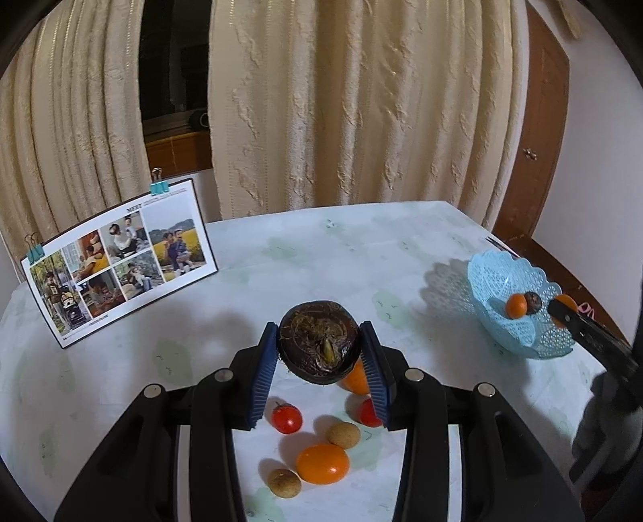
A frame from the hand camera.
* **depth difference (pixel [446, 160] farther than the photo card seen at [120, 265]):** 0.528 meters
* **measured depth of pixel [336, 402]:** 0.211 meters
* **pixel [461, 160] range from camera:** 0.767 meters
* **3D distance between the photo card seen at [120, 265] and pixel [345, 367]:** 0.313 meters
